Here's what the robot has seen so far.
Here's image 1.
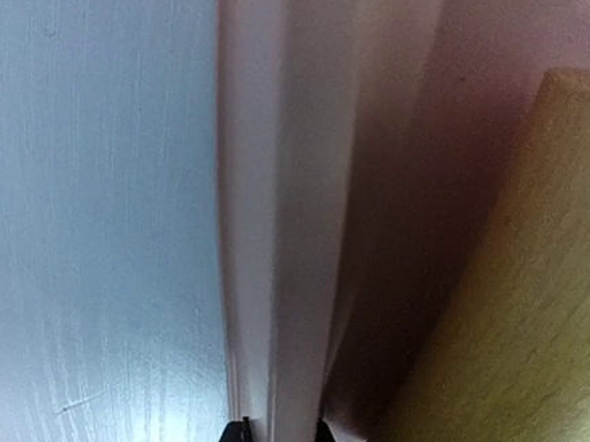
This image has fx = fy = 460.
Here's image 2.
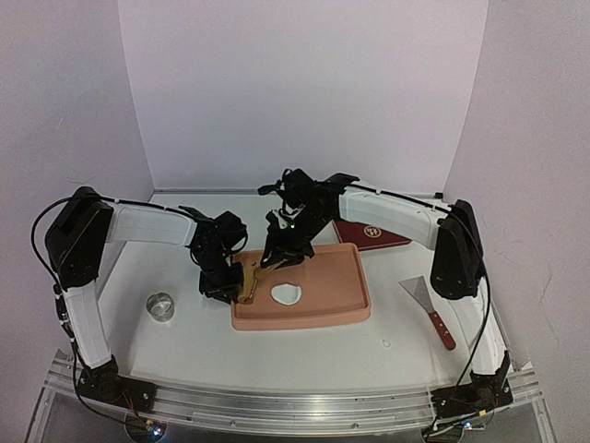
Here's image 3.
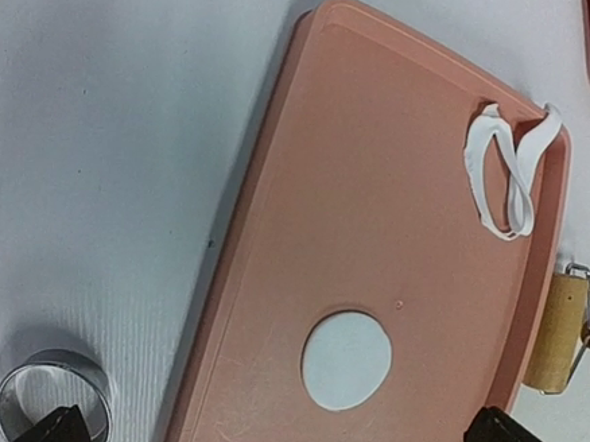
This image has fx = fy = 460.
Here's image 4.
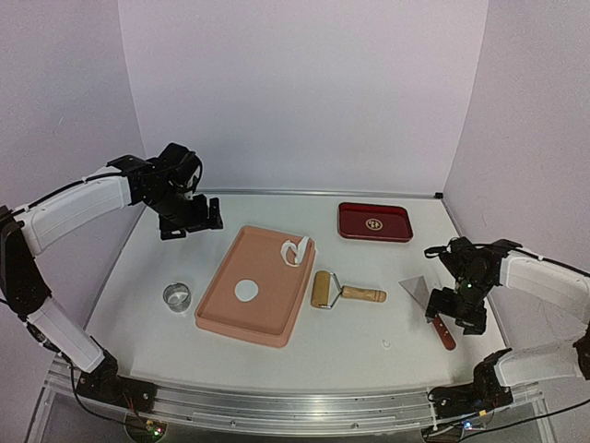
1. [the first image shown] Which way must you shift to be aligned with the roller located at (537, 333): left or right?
right
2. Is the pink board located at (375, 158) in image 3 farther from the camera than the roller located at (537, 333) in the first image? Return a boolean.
true
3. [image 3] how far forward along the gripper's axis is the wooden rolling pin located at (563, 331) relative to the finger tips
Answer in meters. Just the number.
0.171
